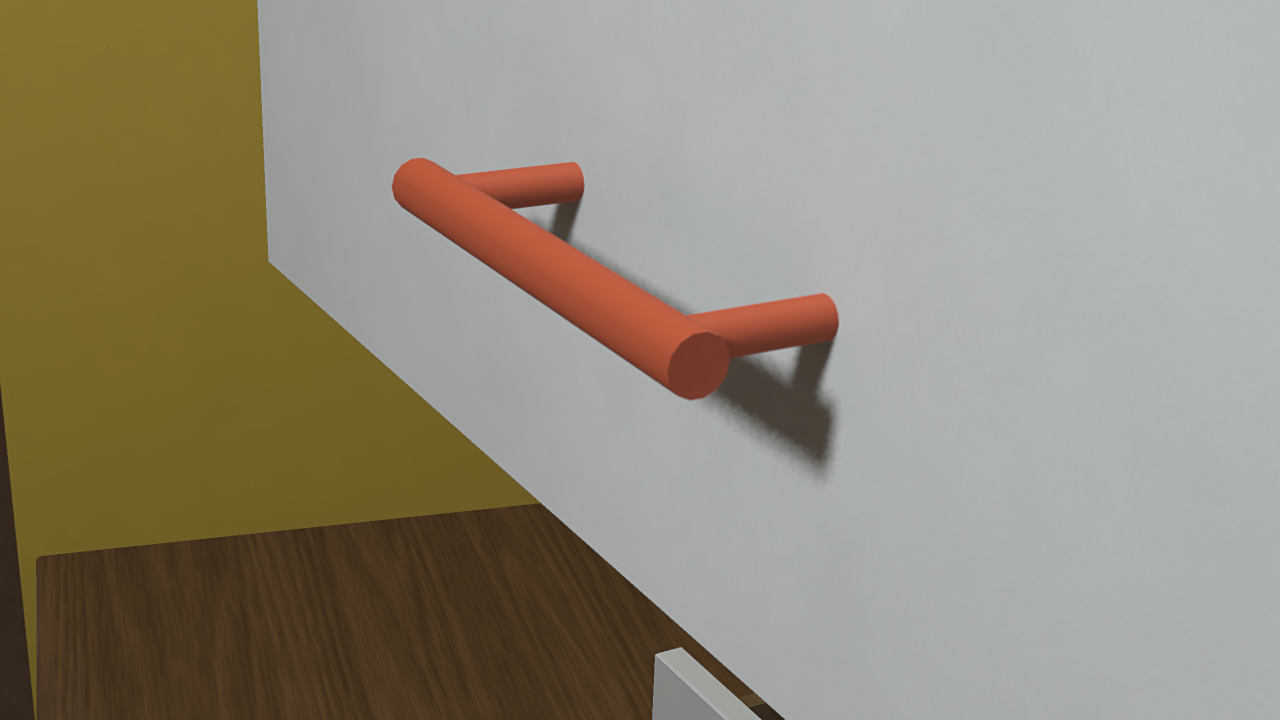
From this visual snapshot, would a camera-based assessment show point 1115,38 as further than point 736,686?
No

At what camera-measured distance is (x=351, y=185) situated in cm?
47.1

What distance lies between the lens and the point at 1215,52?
208 mm

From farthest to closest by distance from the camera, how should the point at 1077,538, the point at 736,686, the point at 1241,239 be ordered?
the point at 736,686 > the point at 1077,538 > the point at 1241,239

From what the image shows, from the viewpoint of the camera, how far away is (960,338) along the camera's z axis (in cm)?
25.8

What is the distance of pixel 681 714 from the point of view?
667mm

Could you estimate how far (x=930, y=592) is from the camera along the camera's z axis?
0.27m

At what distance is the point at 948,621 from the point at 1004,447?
3.3 cm

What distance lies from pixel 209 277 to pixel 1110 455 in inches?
34.30

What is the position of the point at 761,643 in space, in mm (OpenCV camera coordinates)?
(22, 51, 320)

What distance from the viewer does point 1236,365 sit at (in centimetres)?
21.3

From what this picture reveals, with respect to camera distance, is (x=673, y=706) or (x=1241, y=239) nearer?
(x=1241, y=239)

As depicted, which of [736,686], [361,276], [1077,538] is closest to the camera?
[1077,538]

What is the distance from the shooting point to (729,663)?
0.33 meters

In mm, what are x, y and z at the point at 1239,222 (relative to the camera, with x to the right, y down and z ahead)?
(71, -16, 209)

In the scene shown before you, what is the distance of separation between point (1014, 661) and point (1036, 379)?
43 millimetres

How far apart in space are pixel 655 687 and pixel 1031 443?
0.45m

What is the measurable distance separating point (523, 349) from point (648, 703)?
1.920ft

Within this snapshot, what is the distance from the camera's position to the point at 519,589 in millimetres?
1056

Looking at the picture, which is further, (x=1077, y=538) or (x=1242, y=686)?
(x=1077, y=538)

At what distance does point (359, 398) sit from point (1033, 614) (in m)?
0.88

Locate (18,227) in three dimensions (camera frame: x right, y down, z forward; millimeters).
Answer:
(-351, -75, 1000)

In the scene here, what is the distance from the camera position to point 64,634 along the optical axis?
99.0cm
